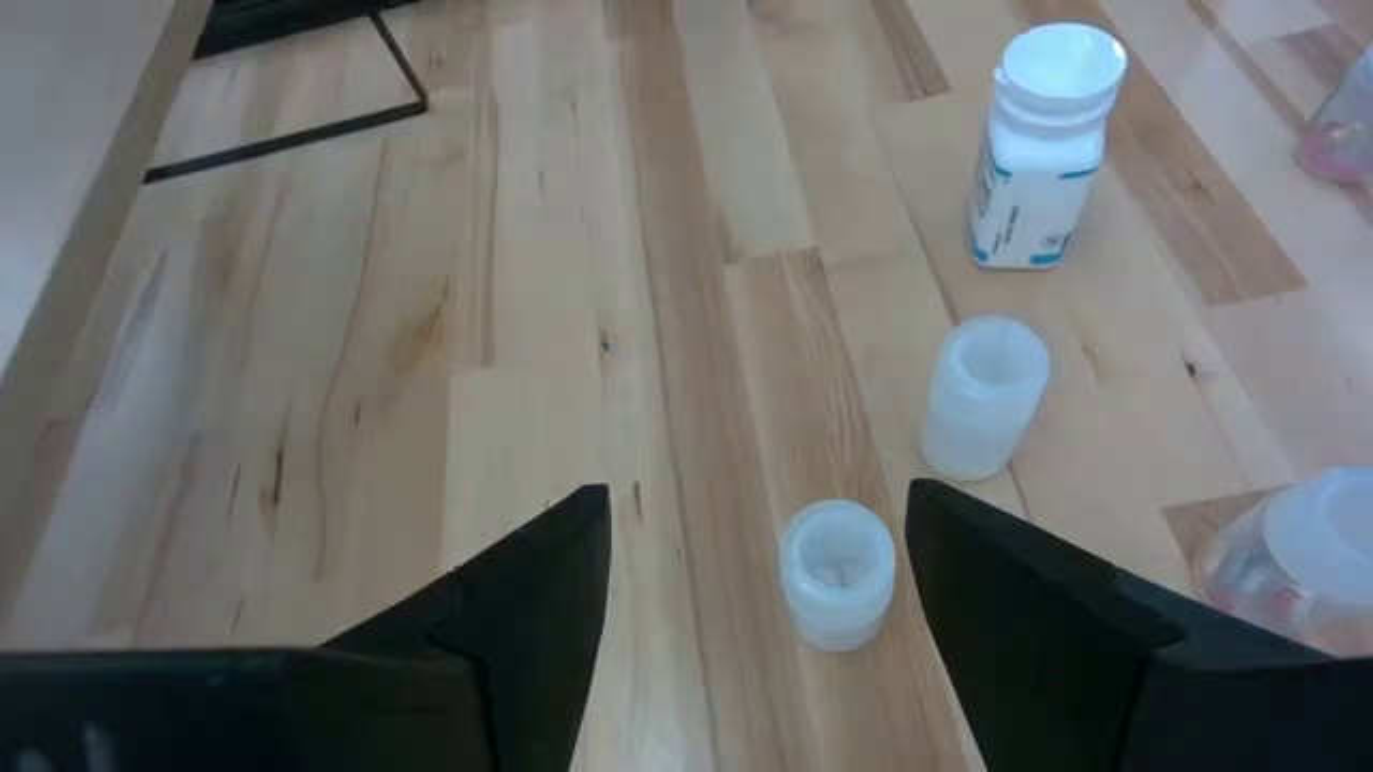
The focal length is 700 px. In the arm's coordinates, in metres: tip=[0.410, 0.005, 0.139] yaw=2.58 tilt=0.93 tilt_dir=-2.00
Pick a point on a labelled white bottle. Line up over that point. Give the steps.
Labelled white bottle: pixel (1037, 146)
Where the gripper would land: (802, 683)
Offset right in the picture ≈ 0.099 m
Offset up in the picture ≈ 0.159 m
Picture right, in the arm's axes = (cos(yaw), sin(yaw)) = (cos(2.58), sin(2.58)) = (-0.846, 0.533)
Picture up, in the arm's axes = (-sin(yaw), cos(yaw)) = (-0.533, -0.846)
Move = offset right × picture right + offset up × picture up = 0.099 × (-0.846, 0.533) + 0.159 × (-0.533, -0.846) = (-0.169, -0.082) m
Target = tip + move = (0.410, 0.005) + (-0.169, -0.082) = (0.241, -0.077) m
Distance to move = √((-0.169)² + (-0.082)²) = 0.188 m
Already lined up (within 0.02 m)? 0.188 ≥ 0.02, so no
